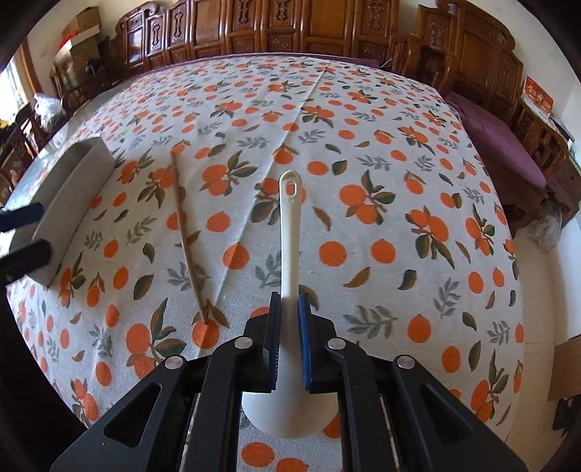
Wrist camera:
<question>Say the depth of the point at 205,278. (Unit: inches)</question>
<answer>6.2in</answer>
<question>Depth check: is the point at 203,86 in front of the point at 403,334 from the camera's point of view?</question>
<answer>No</answer>
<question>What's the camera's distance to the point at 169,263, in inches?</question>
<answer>6.4in</answer>
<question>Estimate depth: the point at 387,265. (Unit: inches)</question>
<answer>6.3in</answer>
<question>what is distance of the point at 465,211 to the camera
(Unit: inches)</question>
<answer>7.4in</answer>
